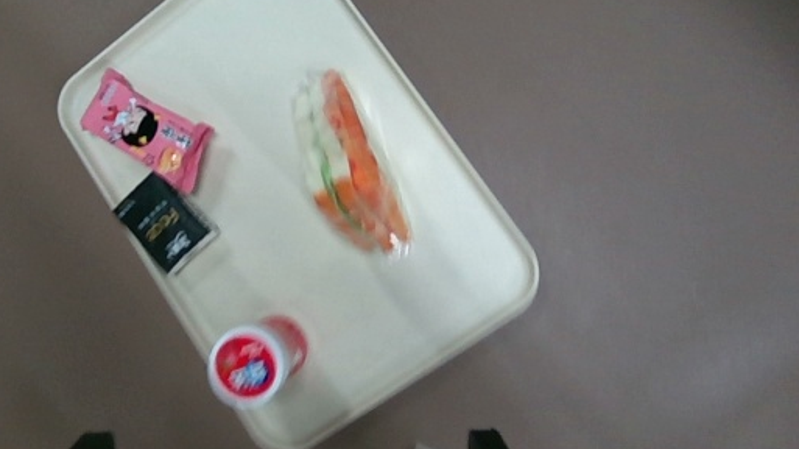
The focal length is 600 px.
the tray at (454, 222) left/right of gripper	right
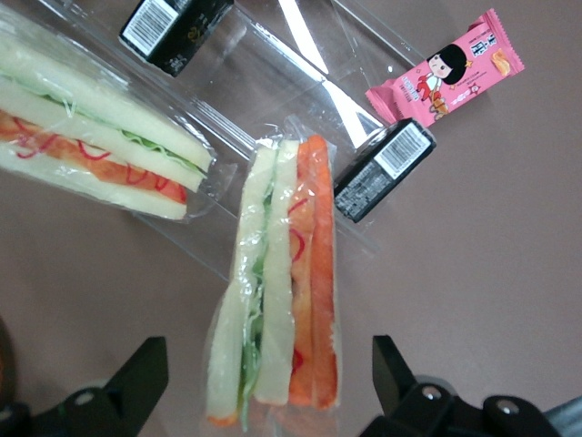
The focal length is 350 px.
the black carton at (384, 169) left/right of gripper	right
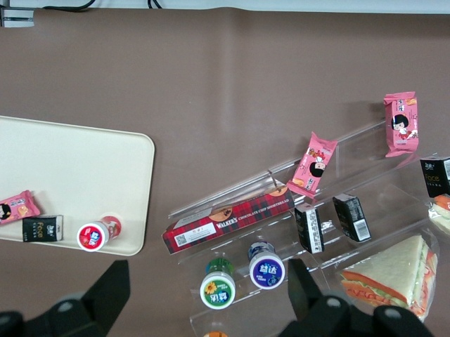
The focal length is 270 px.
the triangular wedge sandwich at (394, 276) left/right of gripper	right
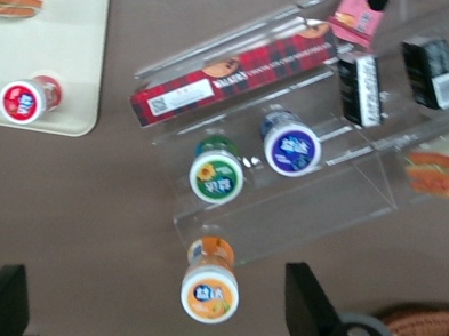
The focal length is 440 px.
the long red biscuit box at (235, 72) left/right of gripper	right
